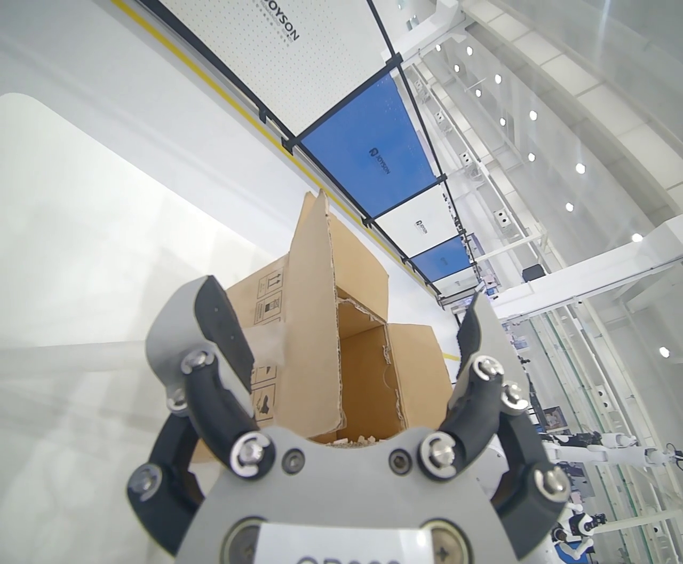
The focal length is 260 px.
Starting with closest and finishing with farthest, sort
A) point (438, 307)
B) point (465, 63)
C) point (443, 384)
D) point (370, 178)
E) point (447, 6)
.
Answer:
point (443, 384)
point (370, 178)
point (438, 307)
point (447, 6)
point (465, 63)

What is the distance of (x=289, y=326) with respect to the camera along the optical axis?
0.856ft

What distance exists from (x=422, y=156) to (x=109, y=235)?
287.2 cm

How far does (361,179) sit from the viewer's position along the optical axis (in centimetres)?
280.3

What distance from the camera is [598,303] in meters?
6.71

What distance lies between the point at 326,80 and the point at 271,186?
918 millimetres

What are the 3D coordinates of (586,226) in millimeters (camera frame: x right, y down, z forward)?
(6670, -1556, 6803)

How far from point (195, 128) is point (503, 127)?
32.170 ft

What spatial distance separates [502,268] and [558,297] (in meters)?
1.83

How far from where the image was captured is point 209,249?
0.44m

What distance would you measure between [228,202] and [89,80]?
2.352 feet

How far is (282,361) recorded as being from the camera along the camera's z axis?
24.6cm

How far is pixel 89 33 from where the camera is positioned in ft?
3.19

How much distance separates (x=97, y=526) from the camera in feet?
0.67

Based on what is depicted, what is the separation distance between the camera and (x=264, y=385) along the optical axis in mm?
259

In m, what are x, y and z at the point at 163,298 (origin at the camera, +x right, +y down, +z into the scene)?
(-0.255, 0.023, 0.343)

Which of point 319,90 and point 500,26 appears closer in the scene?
point 319,90

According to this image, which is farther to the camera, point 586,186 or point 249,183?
point 586,186

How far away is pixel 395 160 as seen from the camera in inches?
104.45

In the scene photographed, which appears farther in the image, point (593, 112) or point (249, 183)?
point (593, 112)

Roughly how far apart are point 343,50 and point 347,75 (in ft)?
0.54

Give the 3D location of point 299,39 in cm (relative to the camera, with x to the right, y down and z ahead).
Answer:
(-33.2, -161.3, 160.9)

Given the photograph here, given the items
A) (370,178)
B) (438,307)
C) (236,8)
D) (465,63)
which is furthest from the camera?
(465,63)
